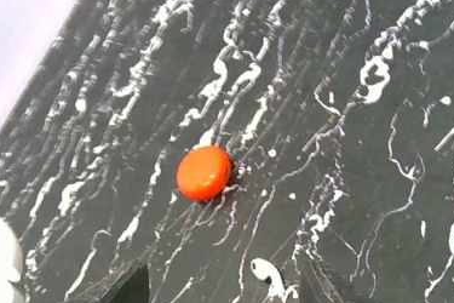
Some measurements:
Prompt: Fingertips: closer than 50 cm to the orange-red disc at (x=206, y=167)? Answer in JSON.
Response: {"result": true}

